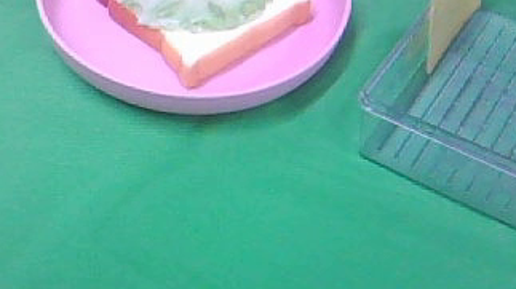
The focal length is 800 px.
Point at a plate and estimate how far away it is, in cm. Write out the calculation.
Pixel: (119, 64)
Endpoints: (37, 5), (350, 5)
Size in pixels = 350 - 37 = 313 px
True size ≈ 20.0 cm
Distance from the camera = focal length × true size / size in pixels = 800 × 20.0 / 313 = 51.1 cm
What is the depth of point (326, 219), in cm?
43.2
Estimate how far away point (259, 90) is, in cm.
45.9
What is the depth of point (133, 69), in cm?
50.0
